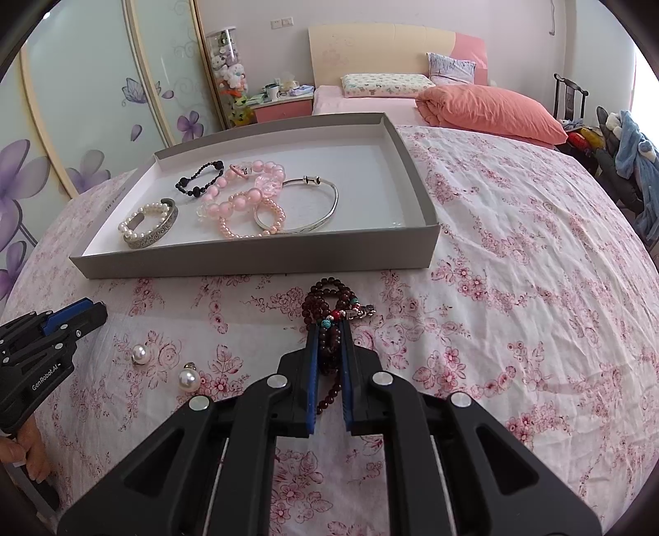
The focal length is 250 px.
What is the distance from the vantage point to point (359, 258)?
0.140 metres

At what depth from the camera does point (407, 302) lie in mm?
136

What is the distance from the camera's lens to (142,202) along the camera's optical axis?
9.85 inches

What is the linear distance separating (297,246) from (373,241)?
39 mm

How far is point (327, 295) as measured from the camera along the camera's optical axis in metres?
0.143

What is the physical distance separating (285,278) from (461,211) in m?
0.144

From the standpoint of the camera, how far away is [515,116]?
2.356 ft

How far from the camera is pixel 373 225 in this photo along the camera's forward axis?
174 mm

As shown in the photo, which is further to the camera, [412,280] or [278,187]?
[278,187]

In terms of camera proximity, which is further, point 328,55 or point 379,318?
point 328,55

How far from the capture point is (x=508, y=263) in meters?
0.144

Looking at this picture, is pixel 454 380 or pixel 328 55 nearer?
pixel 454 380

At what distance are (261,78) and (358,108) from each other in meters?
1.065

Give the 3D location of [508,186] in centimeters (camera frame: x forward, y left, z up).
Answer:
(20.2, -18.3, 8.3)

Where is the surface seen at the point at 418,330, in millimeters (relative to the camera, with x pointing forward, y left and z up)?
(124, -46, -33)

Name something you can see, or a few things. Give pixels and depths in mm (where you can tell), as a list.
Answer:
- dark red bead string (329,307)
- grey tray (255,264): 147 mm

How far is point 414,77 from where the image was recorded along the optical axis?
140.3 cm

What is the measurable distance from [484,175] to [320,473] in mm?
280
